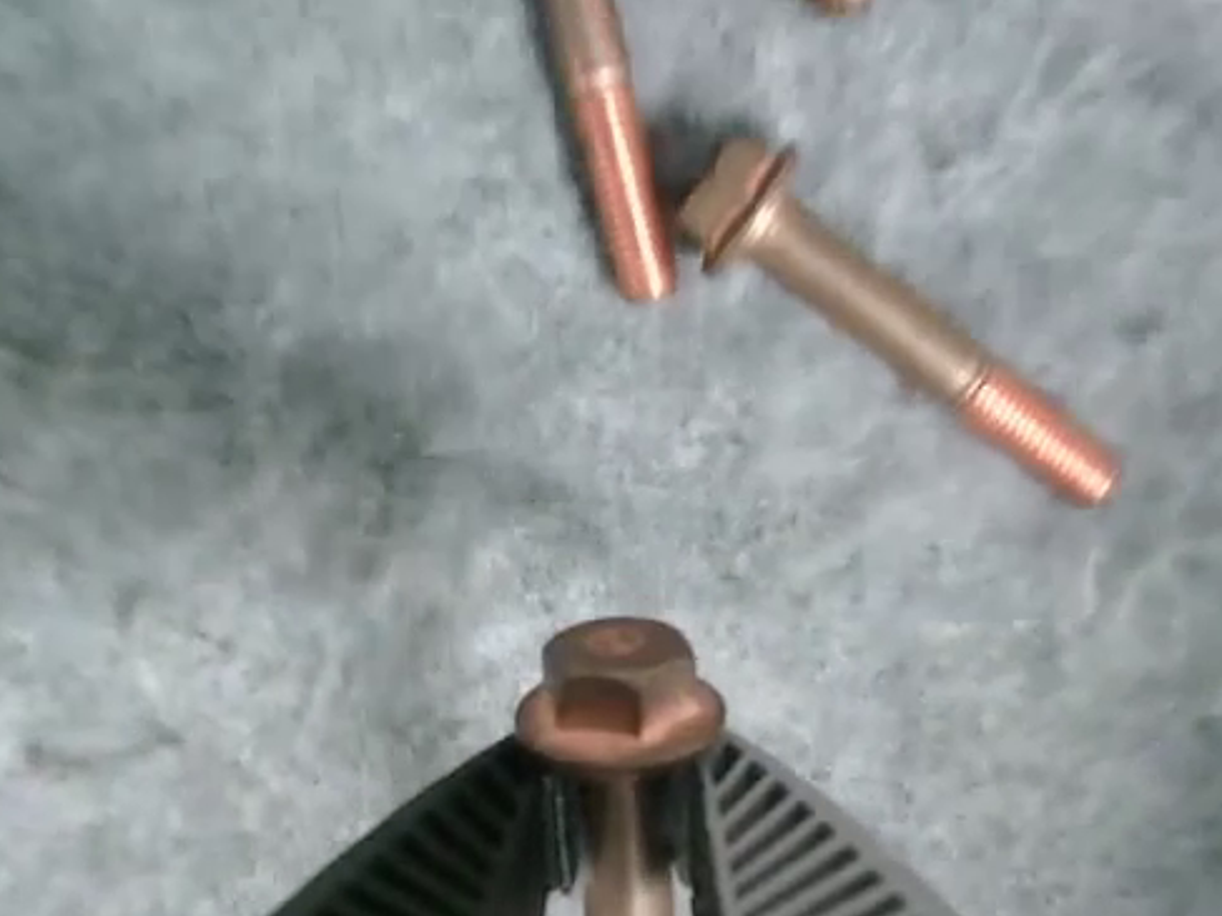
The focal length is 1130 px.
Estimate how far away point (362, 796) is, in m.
0.182
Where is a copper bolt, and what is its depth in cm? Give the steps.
Location: (743, 214)
Endpoints: (710, 174), (1016, 461)
Size in pixels = sqrt((1016 - 710)^2 + (461 - 174)^2) = 420 px
Physical size: about 6.0 cm
Depth = focal length * physical size / size in pixels = 1130 * 6.0 / 420 = 16.1 cm
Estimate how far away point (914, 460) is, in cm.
17.0
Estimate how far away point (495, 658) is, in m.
0.177
